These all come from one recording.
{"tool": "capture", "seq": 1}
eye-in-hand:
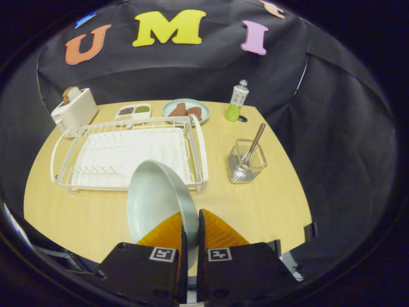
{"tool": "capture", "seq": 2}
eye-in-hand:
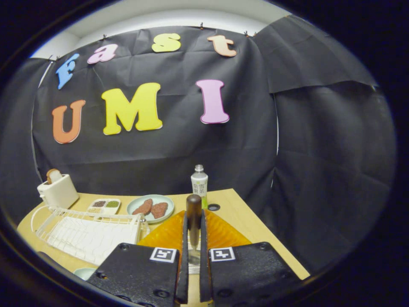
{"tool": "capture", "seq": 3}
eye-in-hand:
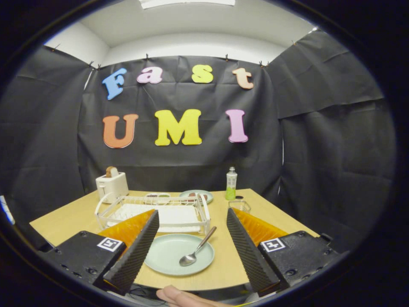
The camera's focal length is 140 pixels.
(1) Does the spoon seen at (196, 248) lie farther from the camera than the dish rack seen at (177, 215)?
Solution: no
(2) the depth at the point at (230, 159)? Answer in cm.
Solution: The depth is 104.1 cm.
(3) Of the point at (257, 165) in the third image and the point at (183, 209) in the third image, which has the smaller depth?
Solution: The point at (183, 209) in the third image is the nearer one.
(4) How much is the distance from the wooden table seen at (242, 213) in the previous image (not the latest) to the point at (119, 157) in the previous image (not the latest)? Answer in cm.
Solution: Close to 68.5 cm.
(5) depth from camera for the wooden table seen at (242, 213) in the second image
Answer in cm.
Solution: It's roughly 46.4 cm from the lens.
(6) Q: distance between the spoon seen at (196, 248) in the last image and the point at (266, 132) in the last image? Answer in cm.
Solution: About 107.7 cm apart.
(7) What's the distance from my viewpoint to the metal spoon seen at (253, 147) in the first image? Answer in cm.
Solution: The camera is 34.9 cm from the metal spoon seen at (253, 147) in the first image.
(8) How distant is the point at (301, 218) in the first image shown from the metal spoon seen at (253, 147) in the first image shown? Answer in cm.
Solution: About 32.3 cm.
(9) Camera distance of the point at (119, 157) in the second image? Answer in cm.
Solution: Depth: 65.0 cm.
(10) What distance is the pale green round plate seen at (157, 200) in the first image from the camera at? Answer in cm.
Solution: Its depth is about 20.3 cm.
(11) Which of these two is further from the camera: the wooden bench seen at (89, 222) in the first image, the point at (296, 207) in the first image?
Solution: It's the point at (296, 207) in the first image.
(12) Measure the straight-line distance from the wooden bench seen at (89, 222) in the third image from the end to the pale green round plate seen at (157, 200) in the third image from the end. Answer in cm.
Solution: About 24.4 cm, straight-line.
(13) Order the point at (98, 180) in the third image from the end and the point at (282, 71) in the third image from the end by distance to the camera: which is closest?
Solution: The point at (98, 180) in the third image from the end.
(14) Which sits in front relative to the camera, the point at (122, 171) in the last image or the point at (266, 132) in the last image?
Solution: Looks like the point at (122, 171) in the last image.
